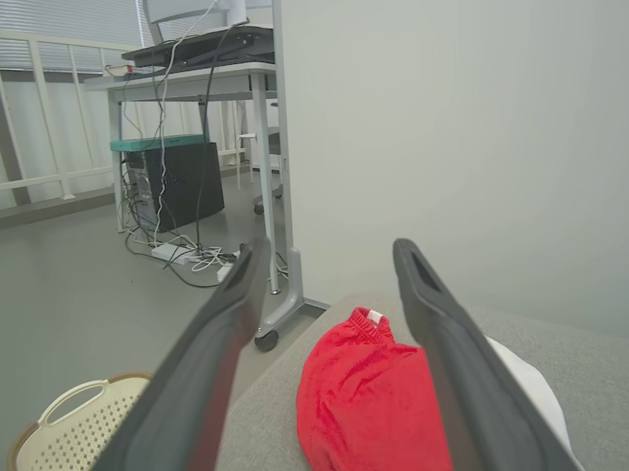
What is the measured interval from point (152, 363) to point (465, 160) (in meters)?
0.988

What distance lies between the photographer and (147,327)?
1128 mm

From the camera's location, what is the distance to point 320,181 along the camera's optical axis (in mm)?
855

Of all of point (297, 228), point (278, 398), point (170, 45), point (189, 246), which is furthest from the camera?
point (189, 246)

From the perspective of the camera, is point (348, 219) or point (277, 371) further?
point (348, 219)

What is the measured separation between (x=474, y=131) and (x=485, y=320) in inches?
15.35

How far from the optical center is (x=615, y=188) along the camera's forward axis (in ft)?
1.683

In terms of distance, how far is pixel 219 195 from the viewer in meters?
2.272

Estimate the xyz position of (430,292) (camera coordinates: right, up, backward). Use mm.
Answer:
(29, -14, -79)

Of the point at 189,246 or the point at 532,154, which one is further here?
the point at 189,246

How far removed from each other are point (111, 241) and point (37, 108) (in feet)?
3.516

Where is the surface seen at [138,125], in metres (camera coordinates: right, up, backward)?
(-1.185, 0.749, -2.247)

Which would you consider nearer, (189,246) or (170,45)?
(170,45)

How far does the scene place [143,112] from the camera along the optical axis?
221.2cm

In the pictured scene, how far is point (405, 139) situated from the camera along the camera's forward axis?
0.694 metres

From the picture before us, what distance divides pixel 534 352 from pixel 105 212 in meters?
2.719

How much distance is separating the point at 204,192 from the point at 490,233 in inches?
71.62

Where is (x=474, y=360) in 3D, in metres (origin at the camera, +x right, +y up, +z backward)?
(0.032, -0.025, -0.062)

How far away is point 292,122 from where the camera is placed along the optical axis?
2.758 feet

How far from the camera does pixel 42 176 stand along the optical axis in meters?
2.245

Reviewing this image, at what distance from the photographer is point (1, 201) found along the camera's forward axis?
214.5cm

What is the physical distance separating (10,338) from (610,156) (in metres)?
1.735

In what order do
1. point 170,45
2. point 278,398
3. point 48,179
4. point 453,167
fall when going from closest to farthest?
point 278,398
point 453,167
point 170,45
point 48,179
